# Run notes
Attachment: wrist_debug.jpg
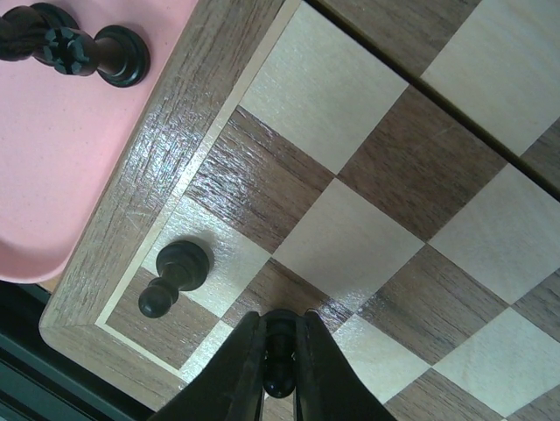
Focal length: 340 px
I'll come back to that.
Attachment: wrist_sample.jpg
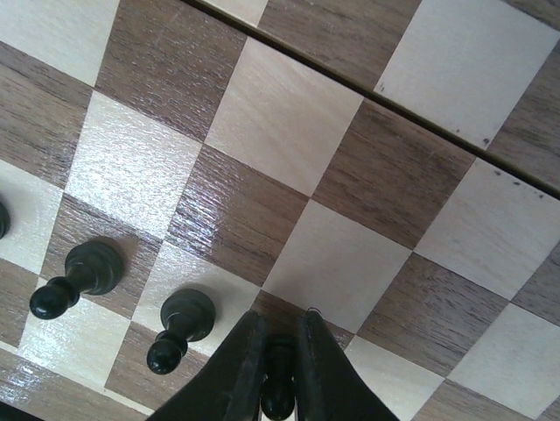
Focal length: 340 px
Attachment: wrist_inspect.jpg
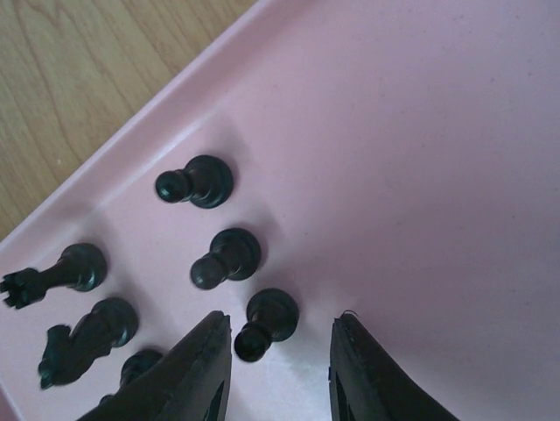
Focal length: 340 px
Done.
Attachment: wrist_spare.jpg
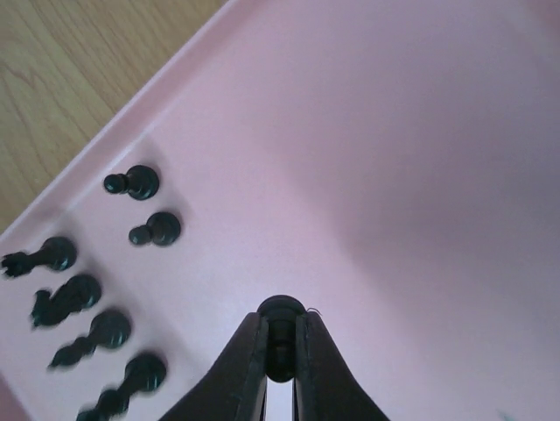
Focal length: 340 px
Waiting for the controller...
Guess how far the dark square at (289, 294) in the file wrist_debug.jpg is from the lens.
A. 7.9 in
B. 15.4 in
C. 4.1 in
C. 4.1 in
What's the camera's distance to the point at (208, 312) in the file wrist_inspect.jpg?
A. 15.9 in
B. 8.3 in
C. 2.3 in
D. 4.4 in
D. 4.4 in
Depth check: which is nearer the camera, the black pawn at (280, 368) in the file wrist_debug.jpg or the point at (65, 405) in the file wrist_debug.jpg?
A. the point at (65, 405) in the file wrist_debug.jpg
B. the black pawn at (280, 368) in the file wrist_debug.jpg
B. the black pawn at (280, 368) in the file wrist_debug.jpg
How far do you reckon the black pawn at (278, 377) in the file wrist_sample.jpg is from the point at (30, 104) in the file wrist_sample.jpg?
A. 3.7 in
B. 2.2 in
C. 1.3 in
A. 3.7 in
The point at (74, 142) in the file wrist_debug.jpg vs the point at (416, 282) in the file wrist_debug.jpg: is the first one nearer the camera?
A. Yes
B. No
B. No
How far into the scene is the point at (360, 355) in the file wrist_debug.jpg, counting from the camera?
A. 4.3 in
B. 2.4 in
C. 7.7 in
A. 4.3 in
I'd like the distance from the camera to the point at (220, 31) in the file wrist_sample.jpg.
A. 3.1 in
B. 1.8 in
A. 3.1 in
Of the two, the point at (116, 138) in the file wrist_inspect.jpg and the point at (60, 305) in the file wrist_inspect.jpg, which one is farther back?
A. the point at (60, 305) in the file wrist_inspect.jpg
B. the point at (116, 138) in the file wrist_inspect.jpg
A. the point at (60, 305) in the file wrist_inspect.jpg
